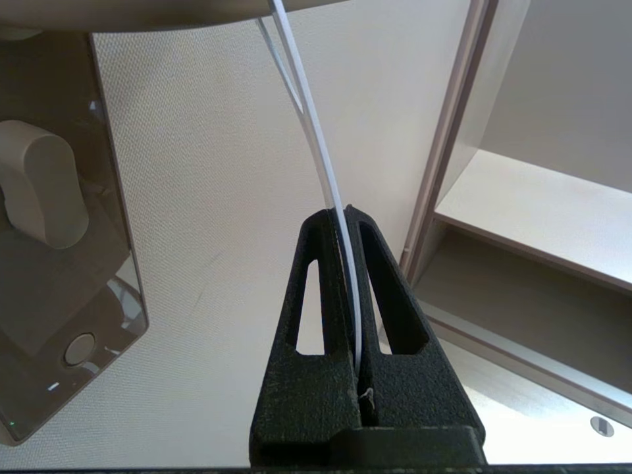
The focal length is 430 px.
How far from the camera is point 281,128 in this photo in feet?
1.062

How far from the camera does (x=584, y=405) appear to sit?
3.419 feet

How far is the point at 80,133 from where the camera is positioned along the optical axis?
157mm

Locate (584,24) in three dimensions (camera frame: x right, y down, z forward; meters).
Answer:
(0.612, -0.485, 0.998)

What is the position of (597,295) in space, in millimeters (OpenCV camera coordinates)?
(784, 165, 1216)

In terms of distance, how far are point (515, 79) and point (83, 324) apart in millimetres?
1199

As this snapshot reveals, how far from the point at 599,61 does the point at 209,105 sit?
1108 millimetres

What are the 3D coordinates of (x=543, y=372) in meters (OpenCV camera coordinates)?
(0.558, 0.333, 1.065)

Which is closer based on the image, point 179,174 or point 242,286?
point 179,174

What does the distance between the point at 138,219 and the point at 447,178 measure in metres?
0.942

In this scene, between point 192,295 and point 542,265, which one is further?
point 542,265

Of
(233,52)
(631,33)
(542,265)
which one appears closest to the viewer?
(233,52)

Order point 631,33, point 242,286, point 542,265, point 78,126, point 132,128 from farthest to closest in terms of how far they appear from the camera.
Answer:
point 542,265
point 631,33
point 242,286
point 132,128
point 78,126

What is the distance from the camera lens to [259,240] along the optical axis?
357 mm

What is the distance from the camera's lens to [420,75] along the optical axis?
648 mm

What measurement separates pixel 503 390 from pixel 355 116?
88.5 cm

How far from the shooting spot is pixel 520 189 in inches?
44.50

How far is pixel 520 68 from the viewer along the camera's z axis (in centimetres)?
110.3

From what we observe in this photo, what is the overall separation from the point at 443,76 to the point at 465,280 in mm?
643

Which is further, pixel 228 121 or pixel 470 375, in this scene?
pixel 470 375

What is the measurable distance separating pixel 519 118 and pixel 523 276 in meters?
0.445

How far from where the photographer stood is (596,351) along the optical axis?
1.092m

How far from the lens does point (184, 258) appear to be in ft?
0.894
